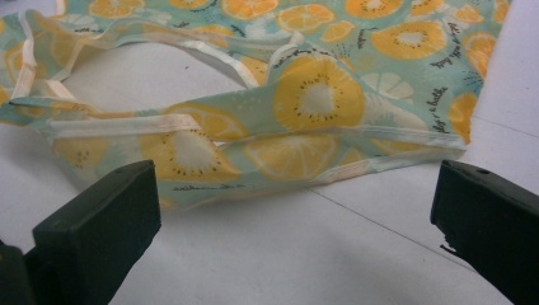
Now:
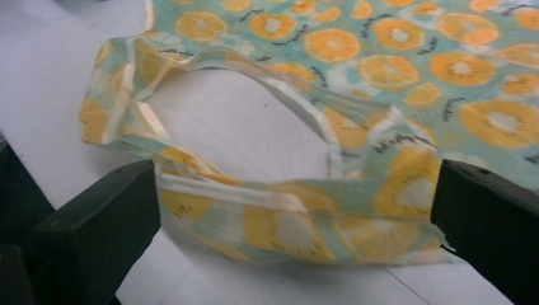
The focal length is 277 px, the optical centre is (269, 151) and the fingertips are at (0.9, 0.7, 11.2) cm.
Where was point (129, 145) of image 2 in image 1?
[20, 107]
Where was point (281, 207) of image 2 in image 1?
[174, 128]
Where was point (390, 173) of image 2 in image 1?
[283, 78]
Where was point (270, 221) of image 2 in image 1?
[167, 147]
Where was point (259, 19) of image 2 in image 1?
out of view
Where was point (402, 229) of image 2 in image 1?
[316, 143]
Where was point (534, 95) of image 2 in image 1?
[437, 12]
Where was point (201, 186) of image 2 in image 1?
[92, 125]
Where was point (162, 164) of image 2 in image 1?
[55, 117]
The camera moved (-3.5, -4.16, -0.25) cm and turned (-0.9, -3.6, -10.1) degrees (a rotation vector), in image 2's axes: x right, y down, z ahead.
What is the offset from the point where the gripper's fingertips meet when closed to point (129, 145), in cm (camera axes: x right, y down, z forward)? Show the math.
Same point in image 1: (20, 107)
Lens distortion: small
Corrected for the turn = (20, 107) rotated by (0.9, 3.6, 10.1) degrees = (60, 65)
Disparity in y = 65 - 145 = -80 px
Pixels from centre = 65 - 151 = -86 px
Depth = (focal length * move down - pixels from centre * move ahead) / disparity = (277 * (-4.16) - (-86) * (-0.25)) / (-80) = (-1152.32 - 21.5) / (-80) = -1173.82 / (-80) = 14.7 cm
Right of the camera = (x - centre x) * depth / focal length = (129 - 269) * 14.7 / 277 = -7.4 cm
Down from the camera = (y - centre y) * depth / focal length = (145 - 151) * 14.7 / 277 = -0.3 cm
Offset = (right, down, depth) - fingertips = (-7.4, -0.3, 14.7) - (0.9, 0.7, 11.2) = (-8.3, -1.0, 3.5) cm
Between the fingers? no
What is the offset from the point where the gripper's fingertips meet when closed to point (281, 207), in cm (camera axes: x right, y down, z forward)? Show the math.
Same point in image 1: (174, 128)
Lens distortion: small
Corrected for the turn = (174, 128) rotated by (0.9, 3.6, 10.1) degrees = (199, 110)
Disparity in y = 110 - 207 = -97 px
Pixels from centre = 110 - 151 = -41 px
Depth = (focal length * move down - pixels from centre * move ahead) / disparity = (277 * (-4.16) - (-41) * (-0.25)) / (-97) = (-1152.32 - 10.25) / (-97) = -1162.57 / (-97) = 12.0 cm
Right of the camera = (x - centre x) * depth / focal length = (281 - 269) * 12.0 / 277 = 0.5 cm
Down from the camera = (y - centre y) * depth / focal length = (207 - 151) * 12.0 / 277 = 2.4 cm
Offset = (right, down, depth) - fingertips = (0.5, 2.4, 12.0) - (0.9, 0.7, 11.2) = (-0.4, 1.7, 0.8) cm
Between the fingers? no
